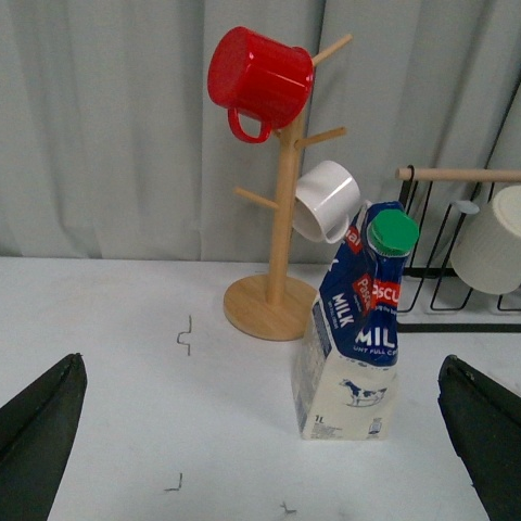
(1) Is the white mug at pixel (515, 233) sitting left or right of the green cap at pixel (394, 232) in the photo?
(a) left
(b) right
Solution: (b) right
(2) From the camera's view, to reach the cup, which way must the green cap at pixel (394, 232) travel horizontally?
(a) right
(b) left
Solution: (b) left
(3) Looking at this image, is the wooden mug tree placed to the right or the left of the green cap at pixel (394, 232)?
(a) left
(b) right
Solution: (a) left
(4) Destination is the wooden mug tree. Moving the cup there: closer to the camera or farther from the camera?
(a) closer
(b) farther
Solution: (b) farther
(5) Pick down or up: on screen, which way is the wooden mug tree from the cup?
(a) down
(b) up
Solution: (a) down
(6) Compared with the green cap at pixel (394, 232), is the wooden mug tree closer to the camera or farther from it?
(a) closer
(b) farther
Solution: (b) farther
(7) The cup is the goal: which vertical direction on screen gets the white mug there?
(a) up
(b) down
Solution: (a) up
